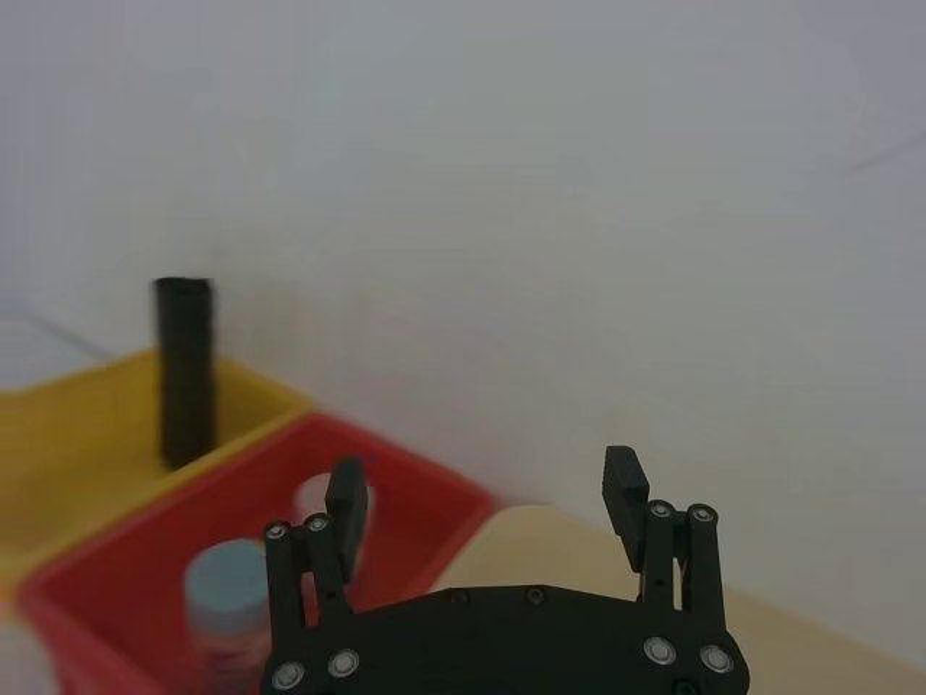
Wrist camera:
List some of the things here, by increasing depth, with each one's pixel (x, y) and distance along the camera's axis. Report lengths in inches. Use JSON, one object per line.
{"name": "clear bottle with blue cap", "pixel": [224, 585], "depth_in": 11.6}
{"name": "red plastic bin", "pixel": [110, 611], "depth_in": 13.5}
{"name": "white bottle", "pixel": [308, 497], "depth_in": 14.5}
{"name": "black cylinder", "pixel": [184, 307], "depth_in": 16.4}
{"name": "yellow plastic bin", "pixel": [78, 452], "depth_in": 18.7}

